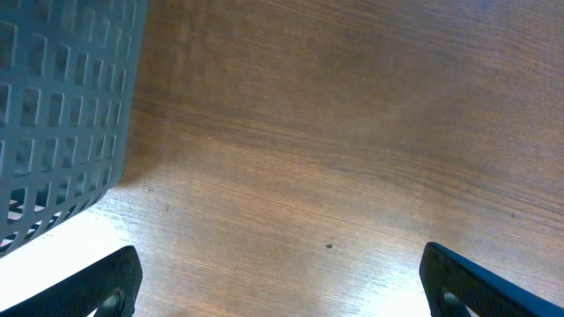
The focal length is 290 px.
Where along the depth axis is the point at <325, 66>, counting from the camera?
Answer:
Maybe 35.0 cm.
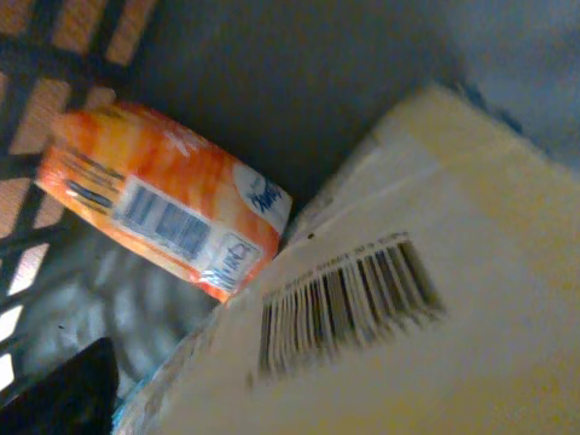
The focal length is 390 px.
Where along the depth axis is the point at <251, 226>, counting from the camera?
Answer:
Maybe 12.1 cm.
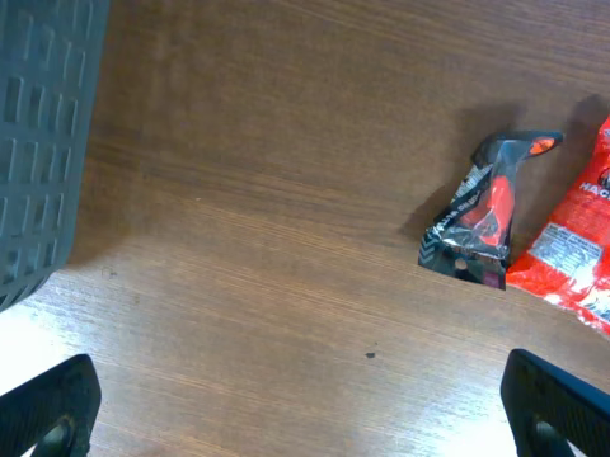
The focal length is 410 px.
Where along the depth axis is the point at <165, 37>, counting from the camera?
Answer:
Maybe 35.3 cm.
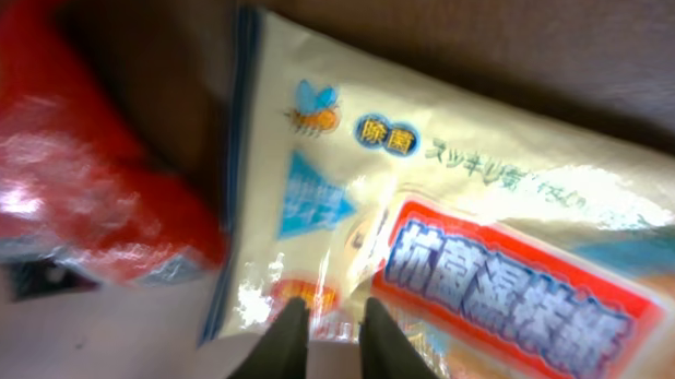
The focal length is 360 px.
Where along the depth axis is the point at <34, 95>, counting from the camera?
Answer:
Maybe 12.2 cm.
